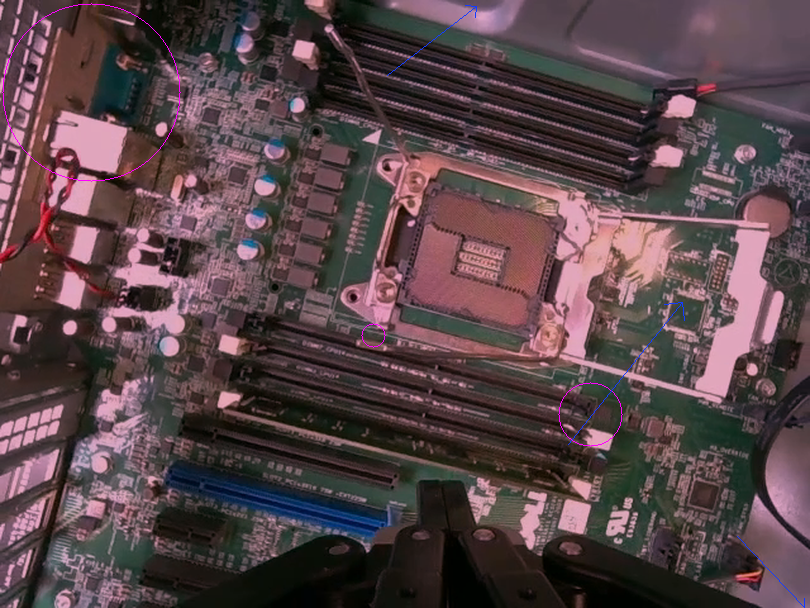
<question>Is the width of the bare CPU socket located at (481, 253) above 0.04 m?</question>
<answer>yes</answer>
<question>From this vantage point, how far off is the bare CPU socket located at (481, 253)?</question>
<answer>about 0.209 m</answer>
